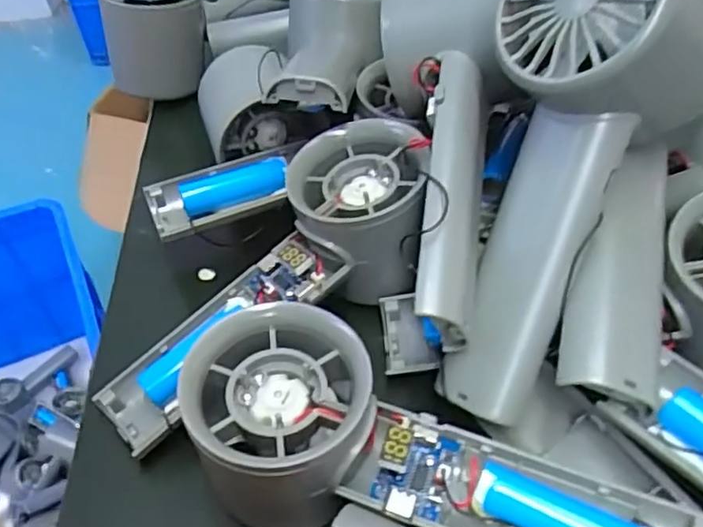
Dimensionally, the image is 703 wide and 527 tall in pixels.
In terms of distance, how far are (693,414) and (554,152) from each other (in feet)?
0.30

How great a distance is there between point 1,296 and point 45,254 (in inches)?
5.25

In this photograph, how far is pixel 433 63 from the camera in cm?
23.7

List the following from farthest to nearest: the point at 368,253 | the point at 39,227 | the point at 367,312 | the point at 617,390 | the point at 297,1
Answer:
the point at 39,227
the point at 297,1
the point at 367,312
the point at 368,253
the point at 617,390

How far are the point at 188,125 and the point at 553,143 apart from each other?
23.7 centimetres

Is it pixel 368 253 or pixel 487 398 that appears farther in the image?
pixel 368 253

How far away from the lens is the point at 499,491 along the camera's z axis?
0.18 meters

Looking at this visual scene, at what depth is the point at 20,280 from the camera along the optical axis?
1.03 metres

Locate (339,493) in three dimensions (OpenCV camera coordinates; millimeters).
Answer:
(-4, 69, 184)

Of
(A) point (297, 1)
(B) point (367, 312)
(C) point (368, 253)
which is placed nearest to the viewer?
(C) point (368, 253)

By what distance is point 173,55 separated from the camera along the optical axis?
47.7 centimetres

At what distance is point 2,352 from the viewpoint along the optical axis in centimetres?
110.7

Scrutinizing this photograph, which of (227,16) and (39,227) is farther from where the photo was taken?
(39,227)

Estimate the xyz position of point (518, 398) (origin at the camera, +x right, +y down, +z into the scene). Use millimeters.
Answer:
(57, 46, 214)

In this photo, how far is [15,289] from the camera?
1.04 meters

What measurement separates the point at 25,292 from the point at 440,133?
101.3 cm

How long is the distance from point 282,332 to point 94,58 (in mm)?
1914

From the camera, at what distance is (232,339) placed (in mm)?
202

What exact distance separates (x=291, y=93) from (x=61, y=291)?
3.095ft

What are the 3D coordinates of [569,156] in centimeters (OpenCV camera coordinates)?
(7.0, -3.4, 20.7)

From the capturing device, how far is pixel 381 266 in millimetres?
248

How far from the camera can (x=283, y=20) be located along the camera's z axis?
386 mm

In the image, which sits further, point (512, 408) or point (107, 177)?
point (107, 177)
